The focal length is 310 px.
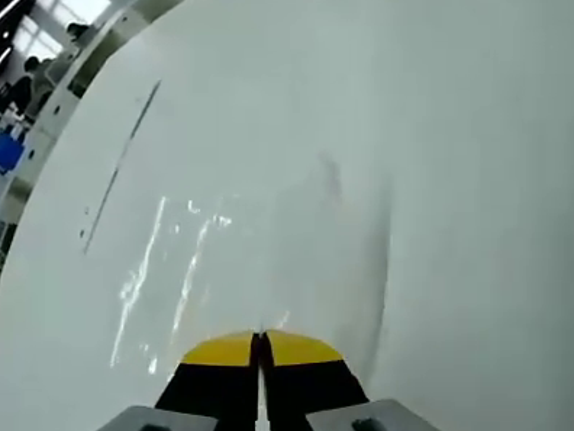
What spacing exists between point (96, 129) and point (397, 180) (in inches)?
23.43

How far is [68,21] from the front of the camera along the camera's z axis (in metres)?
3.608

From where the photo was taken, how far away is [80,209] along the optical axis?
0.389 m

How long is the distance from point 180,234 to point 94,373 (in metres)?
0.169

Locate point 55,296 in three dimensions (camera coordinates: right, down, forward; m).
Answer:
(-0.315, 0.122, 0.328)

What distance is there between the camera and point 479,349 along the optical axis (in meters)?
0.112

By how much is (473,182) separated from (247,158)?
16.9cm

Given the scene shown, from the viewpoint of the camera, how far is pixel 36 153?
5.313 feet

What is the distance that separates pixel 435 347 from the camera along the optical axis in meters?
0.124

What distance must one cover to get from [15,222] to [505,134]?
14.284ft

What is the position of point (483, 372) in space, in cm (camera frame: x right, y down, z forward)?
(9.1, 7.3, 10.6)

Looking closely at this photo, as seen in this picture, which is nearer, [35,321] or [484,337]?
[484,337]

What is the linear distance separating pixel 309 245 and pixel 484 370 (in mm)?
122

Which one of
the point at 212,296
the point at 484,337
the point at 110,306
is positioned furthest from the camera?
the point at 110,306

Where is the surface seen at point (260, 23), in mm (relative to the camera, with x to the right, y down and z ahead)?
(-30, -252, 350)

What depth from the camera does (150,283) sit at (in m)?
0.239

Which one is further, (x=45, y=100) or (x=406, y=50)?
(x=45, y=100)

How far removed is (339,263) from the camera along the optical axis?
0.552 feet

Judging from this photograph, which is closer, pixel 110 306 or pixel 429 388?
pixel 429 388

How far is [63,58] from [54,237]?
3.986 meters

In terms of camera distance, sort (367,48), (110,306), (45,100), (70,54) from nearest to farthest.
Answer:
(367,48) → (110,306) → (45,100) → (70,54)

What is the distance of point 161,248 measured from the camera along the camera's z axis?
0.819 ft

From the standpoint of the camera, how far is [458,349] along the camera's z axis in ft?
0.386
